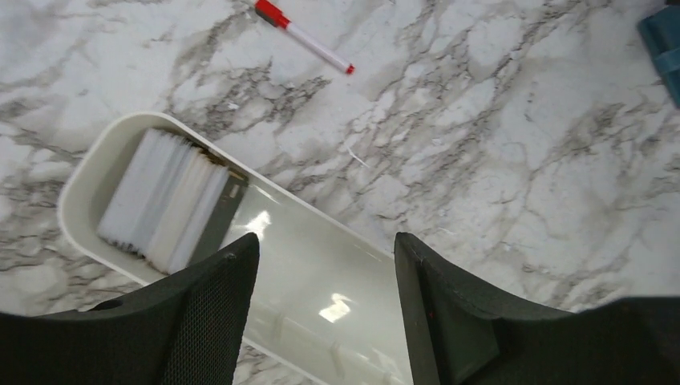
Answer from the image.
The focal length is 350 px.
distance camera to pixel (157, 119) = 9 in
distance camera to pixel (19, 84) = 12 in
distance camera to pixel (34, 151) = 11 in
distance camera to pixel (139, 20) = 12 in
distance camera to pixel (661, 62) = 14 in
